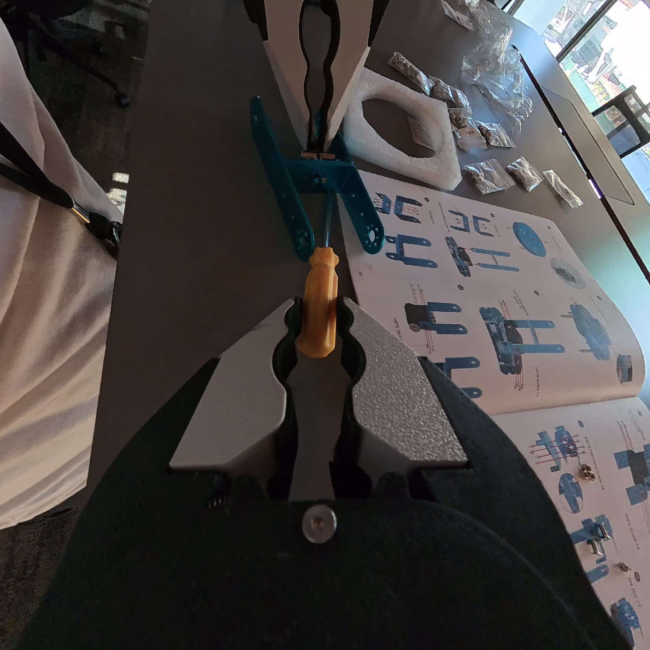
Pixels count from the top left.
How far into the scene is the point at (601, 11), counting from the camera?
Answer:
roughly 2.88 m
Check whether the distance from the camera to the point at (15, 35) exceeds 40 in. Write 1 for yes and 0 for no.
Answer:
1
